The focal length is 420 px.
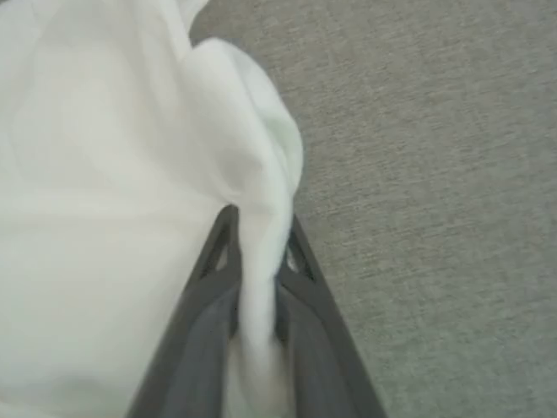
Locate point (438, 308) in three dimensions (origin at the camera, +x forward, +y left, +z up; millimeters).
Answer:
(121, -44, -27)

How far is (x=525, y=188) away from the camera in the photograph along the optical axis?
0.412 ft

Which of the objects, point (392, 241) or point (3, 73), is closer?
point (392, 241)

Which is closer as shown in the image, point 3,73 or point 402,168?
point 402,168

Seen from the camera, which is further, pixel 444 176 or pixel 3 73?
pixel 3 73

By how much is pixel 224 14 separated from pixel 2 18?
94mm

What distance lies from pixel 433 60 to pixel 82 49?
124mm

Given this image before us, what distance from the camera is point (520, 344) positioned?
11.7 cm

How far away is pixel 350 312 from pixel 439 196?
1.69 inches

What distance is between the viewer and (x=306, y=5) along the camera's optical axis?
0.150 meters

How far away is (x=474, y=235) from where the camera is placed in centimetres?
12.4

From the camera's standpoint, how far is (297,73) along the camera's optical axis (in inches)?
5.59

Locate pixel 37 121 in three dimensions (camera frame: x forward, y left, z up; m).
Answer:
(0.143, 0.088, 0.032)

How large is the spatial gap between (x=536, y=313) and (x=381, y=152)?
0.195 feet

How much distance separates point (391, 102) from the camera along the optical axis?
0.446 feet

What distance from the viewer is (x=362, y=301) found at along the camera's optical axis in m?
0.123

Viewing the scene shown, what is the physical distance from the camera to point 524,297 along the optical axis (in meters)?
0.119

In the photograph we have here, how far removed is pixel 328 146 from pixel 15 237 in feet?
0.359

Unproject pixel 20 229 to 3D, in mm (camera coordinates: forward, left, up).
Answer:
(135, 88, -7)

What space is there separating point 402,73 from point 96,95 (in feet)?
0.344

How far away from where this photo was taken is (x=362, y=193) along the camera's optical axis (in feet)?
0.426
